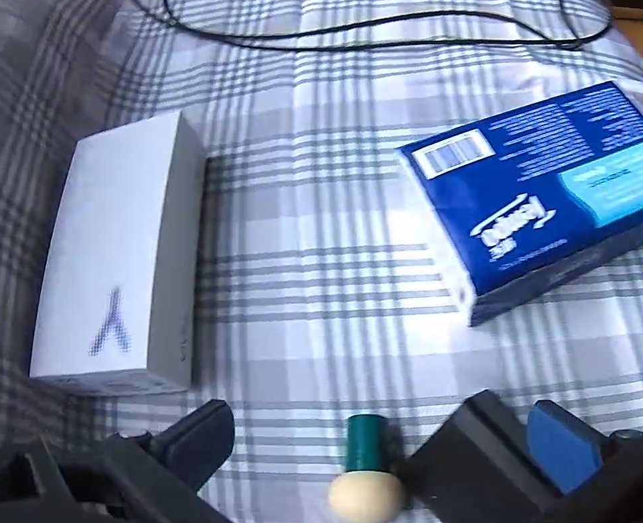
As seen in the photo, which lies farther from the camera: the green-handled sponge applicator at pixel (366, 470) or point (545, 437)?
The green-handled sponge applicator at pixel (366, 470) is the farther one.
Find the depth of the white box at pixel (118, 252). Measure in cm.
28 cm or so.
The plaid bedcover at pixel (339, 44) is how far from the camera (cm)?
40 cm, roughly.
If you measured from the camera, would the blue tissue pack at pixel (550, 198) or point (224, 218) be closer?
Pretty sure it's the blue tissue pack at pixel (550, 198).
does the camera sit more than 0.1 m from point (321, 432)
yes
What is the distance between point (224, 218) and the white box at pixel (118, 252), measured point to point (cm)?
9 cm or so.
